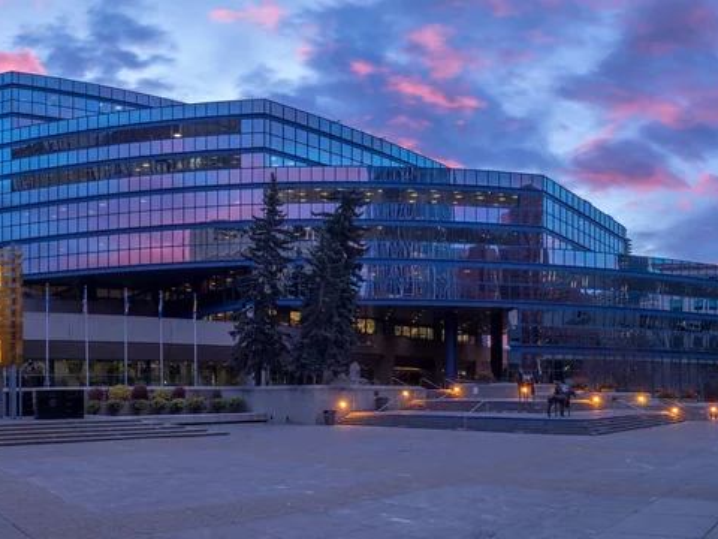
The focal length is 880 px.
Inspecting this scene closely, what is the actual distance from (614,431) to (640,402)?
16676 millimetres

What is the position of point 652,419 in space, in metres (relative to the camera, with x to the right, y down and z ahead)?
(15.50, 7.93, 46.47)

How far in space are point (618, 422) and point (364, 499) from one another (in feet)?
89.2

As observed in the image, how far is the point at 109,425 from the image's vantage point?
3491 centimetres

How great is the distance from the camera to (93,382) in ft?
225

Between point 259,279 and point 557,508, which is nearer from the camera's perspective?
point 557,508

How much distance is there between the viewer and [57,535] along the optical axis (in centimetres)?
1345

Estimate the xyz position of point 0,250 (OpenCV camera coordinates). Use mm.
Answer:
(-15223, -795, 37719)

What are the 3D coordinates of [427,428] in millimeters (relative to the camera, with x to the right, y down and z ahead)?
(3196, 7480, 41470)

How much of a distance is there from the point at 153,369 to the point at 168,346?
251 centimetres

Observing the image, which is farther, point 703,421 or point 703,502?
point 703,421

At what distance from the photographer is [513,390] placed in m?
61.1

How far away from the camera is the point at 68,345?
68.4 metres

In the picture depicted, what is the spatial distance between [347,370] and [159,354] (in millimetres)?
25280

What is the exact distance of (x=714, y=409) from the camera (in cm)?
5509

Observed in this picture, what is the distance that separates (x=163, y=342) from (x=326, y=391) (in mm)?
30312

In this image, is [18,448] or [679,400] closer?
[18,448]

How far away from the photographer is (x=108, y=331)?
70.8 meters

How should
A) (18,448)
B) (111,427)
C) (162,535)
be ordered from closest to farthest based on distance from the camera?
1. (162,535)
2. (18,448)
3. (111,427)

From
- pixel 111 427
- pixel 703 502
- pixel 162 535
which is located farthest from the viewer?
pixel 111 427

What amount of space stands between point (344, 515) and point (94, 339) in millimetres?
58713

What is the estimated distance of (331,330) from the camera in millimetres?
51832

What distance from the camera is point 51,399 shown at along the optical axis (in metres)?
36.3
